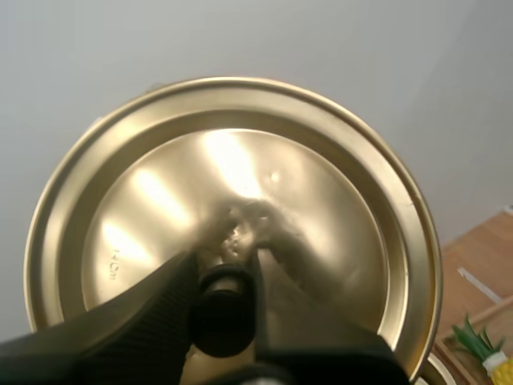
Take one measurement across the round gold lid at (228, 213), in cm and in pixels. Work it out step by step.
Actual size ≈ 17.6 cm
Edges: (45, 190), (436, 241)
Size in the image = √((436 - 45)² + (241 - 190)²) = 394 px
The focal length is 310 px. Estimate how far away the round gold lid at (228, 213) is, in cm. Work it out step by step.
Distance = focal length × actual size / size in the image = 310 × 17.6 / 394 = 13.8 cm
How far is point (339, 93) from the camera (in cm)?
40.6
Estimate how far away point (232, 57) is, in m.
0.348
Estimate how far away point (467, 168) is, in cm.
54.3
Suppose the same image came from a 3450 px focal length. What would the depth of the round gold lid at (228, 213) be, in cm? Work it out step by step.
Distance = focal length × actual size / size in the image = 3450 × 17.6 / 394 = 154.1 cm
